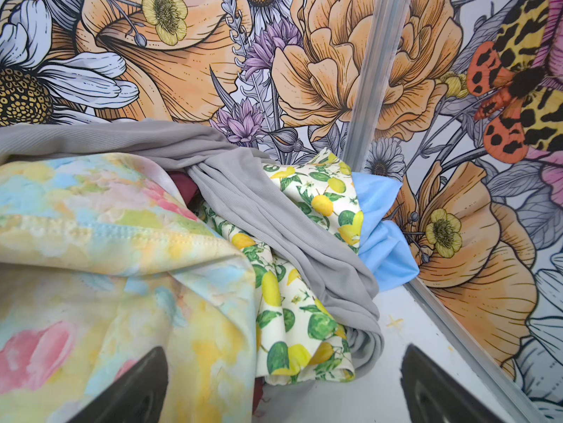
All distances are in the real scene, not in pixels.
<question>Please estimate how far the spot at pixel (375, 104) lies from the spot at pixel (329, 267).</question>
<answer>Roughly 14.1in.</answer>
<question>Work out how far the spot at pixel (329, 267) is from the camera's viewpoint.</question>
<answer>Roughly 8.9in.</answer>
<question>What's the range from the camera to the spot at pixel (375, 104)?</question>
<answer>Roughly 18.0in.</answer>
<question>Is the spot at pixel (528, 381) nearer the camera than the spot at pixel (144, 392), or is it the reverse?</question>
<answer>The spot at pixel (144, 392).</answer>
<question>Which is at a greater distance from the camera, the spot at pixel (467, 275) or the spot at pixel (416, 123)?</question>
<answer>The spot at pixel (416, 123).</answer>
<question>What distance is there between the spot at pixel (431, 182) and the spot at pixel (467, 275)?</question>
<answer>Roughly 5.1in.</answer>
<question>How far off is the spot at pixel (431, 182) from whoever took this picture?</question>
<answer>Roughly 13.8in.</answer>
